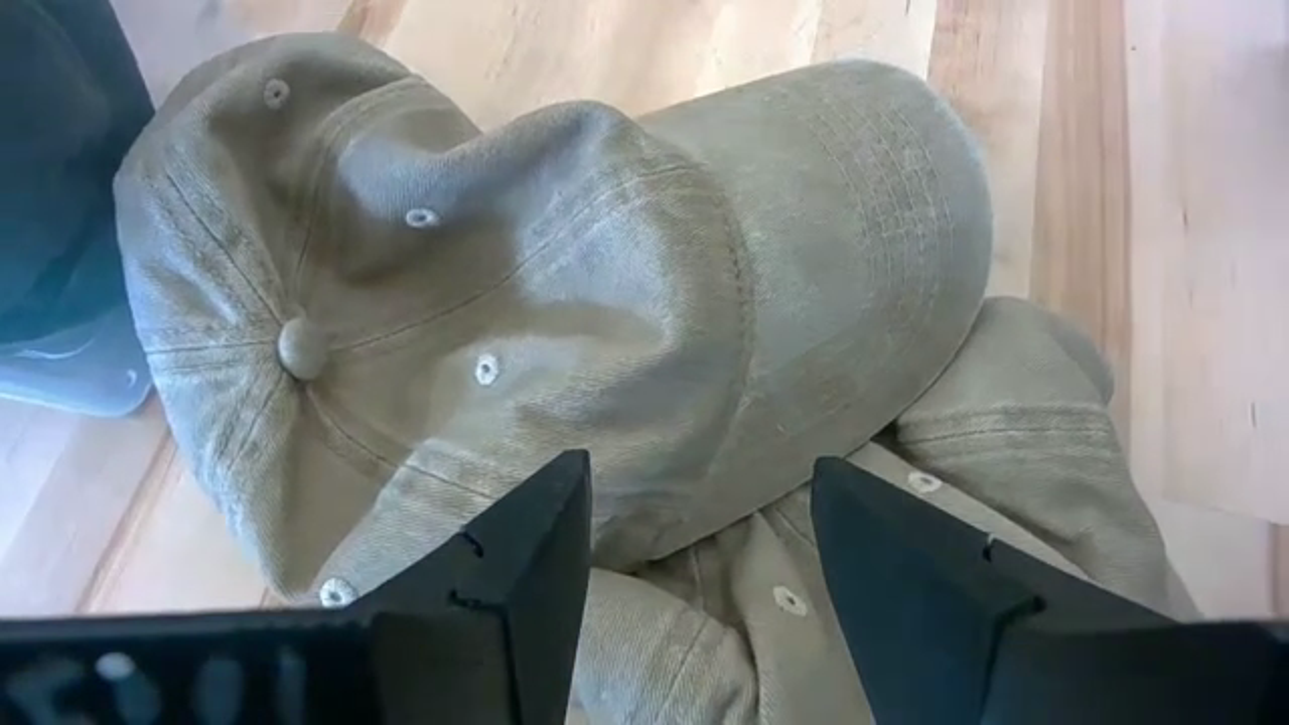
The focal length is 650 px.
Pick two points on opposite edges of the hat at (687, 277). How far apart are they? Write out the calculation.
Physical size: about 21.4 cm
Edge pixels: (141, 339), (990, 243)
Size in pixels = sqrt((990 - 141)^2 + (339 - 243)^2) = 854 px
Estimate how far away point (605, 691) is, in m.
0.141
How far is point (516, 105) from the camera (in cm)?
26.2
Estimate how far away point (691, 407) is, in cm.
14.9
